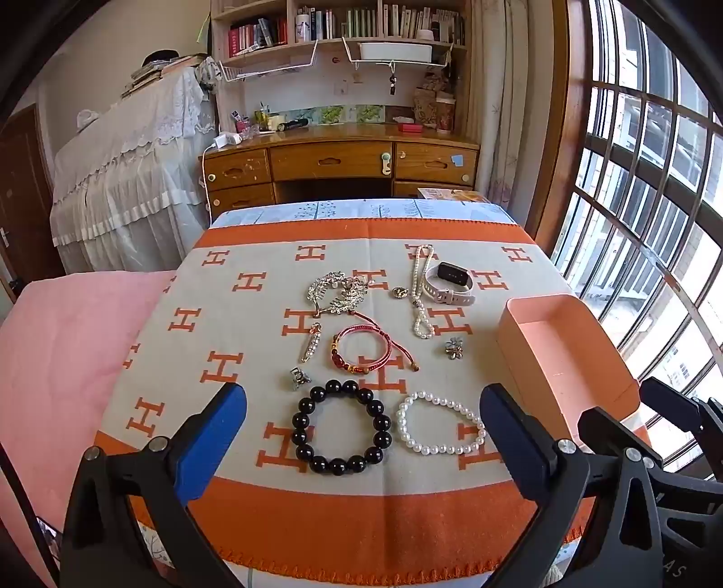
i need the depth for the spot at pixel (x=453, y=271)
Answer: About 36 centimetres from the camera.
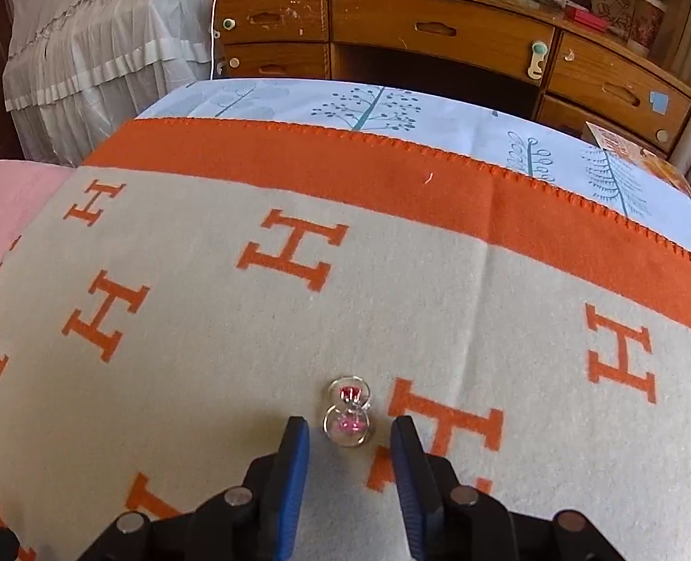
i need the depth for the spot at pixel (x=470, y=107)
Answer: About 28 centimetres from the camera.
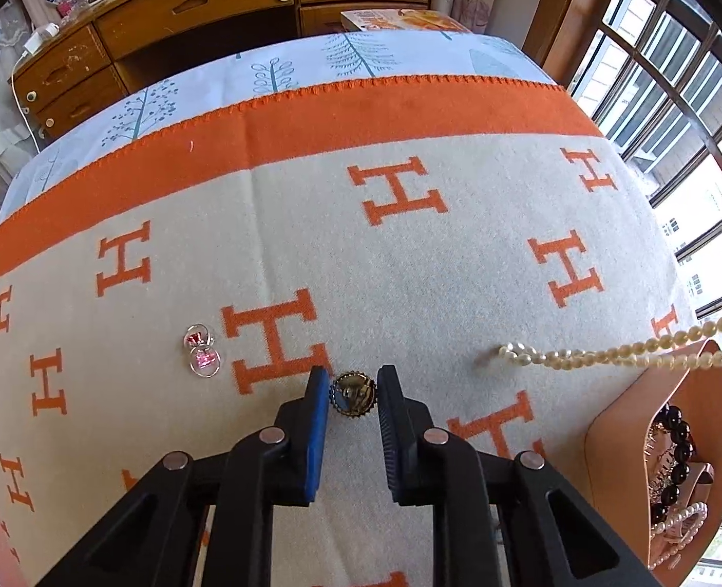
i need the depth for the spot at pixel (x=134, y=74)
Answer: About 54 centimetres from the camera.
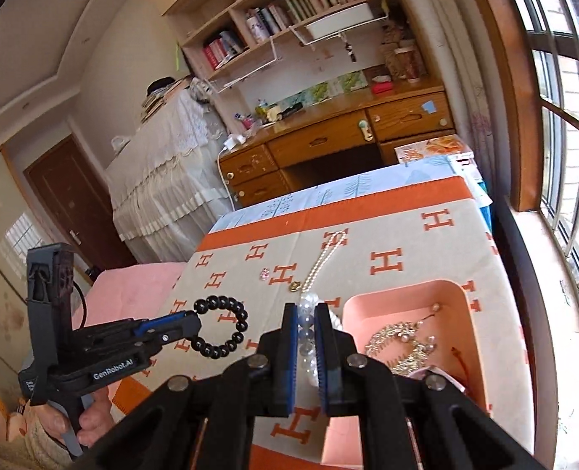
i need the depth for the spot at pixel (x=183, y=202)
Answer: About 150 centimetres from the camera.
